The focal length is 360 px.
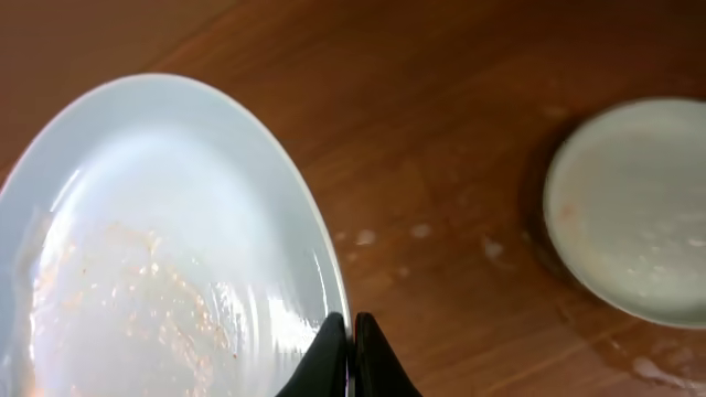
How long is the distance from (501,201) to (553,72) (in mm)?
137

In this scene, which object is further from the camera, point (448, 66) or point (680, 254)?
point (448, 66)

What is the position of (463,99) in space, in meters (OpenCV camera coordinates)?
(0.114, -0.098, 0.359)

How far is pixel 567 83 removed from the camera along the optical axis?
0.338 meters

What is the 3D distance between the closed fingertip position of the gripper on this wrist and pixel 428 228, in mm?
261

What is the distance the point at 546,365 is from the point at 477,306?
0.072 meters

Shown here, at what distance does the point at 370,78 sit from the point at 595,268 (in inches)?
10.99

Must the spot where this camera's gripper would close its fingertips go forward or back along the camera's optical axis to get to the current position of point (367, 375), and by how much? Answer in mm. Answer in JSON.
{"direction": "back", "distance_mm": 33}

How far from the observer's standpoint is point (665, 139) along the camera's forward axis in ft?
1.006

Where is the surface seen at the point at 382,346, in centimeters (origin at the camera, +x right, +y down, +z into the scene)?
(0.7, 3.0, 7.2)

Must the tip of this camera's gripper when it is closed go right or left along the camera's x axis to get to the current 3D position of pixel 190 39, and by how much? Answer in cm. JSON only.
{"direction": "left", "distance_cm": 20.3}

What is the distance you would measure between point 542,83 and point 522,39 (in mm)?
51

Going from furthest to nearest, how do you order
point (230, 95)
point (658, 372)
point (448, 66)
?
point (230, 95), point (448, 66), point (658, 372)

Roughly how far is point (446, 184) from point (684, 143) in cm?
20.0

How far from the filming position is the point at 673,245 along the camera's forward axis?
295 millimetres

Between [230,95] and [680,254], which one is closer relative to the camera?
[680,254]

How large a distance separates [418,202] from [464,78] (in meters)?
0.135

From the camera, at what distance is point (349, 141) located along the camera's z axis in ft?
1.243

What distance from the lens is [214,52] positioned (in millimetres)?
440

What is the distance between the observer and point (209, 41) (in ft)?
1.458

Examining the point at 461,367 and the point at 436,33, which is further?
the point at 436,33

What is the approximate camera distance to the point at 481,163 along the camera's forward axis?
0.344 meters

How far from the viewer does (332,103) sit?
391mm

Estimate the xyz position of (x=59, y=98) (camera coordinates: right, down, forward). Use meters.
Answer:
(-0.361, -0.122, 0.440)

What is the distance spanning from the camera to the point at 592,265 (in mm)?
305

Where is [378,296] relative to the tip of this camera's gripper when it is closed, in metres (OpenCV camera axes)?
(0.028, 0.060, 0.249)

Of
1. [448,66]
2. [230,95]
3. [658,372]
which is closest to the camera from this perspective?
[658,372]
